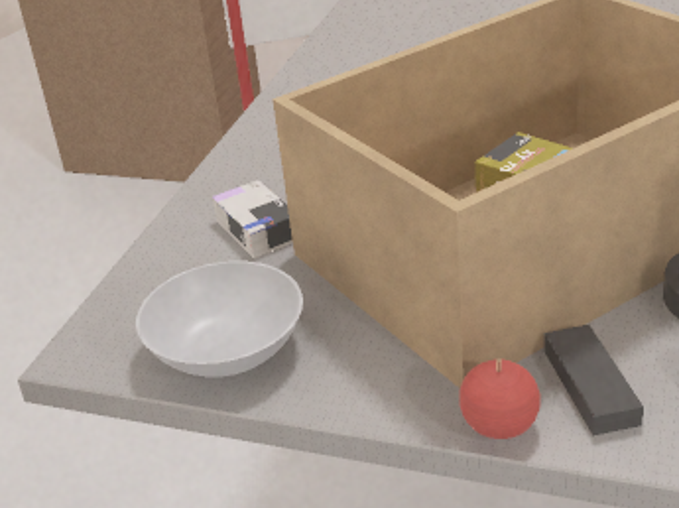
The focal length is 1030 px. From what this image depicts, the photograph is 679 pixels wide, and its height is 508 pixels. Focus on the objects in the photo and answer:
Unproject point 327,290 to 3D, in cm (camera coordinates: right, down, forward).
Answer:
(-1.1, 3.4, 96.4)

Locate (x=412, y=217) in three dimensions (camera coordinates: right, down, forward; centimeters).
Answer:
(5.6, -2.8, 79.5)

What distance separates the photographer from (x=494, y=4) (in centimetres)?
151.7

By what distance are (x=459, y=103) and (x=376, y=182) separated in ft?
0.847

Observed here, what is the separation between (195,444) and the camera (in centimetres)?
215.2

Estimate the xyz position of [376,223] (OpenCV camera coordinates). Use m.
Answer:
(0.031, -0.025, 0.847)

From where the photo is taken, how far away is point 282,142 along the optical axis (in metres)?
0.942

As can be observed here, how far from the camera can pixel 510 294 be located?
81.3cm

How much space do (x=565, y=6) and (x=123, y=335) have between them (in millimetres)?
560

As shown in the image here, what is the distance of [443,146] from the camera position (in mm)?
1056

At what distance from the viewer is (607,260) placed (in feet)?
2.844

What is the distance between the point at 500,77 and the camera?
1060 millimetres

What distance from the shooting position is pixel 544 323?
33.65 inches

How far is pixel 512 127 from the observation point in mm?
1101
